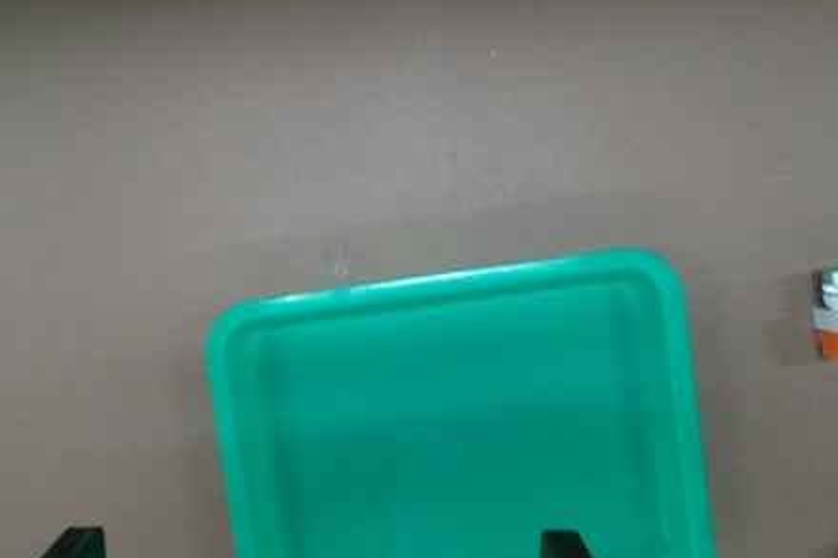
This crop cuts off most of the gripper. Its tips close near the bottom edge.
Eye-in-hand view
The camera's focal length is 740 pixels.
Measure the sideways offset of the green tray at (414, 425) from the jaws. No need to be exact.
right by 0.04 m
If we only count the gripper's forward direction, how far is the green tray from the fingertips? No need to be exact.
about 0.37 m
